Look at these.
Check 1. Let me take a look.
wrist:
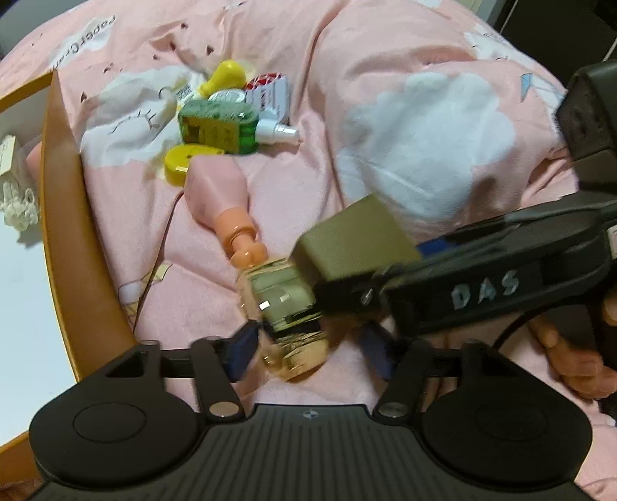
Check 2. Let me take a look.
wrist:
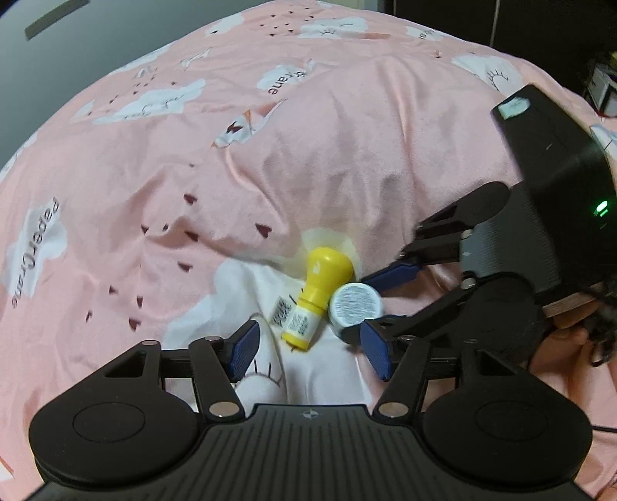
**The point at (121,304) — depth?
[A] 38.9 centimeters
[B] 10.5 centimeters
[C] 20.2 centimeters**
[C]

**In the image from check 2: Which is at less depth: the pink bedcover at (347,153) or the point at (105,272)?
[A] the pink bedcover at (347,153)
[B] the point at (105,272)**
[A]

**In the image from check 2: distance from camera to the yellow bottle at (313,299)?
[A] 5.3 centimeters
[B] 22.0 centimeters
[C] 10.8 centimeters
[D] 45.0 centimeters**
[B]

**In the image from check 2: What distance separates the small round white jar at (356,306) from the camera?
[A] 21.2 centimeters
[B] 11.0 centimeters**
[A]

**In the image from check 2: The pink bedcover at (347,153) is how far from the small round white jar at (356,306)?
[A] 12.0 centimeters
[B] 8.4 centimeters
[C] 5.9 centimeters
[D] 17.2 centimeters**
[A]

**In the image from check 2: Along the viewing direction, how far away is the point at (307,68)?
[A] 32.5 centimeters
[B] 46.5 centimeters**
[B]

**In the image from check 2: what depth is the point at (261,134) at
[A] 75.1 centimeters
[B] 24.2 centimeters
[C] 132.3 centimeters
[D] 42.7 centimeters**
[B]

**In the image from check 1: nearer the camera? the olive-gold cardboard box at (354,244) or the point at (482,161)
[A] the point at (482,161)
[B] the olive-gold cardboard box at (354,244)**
[B]

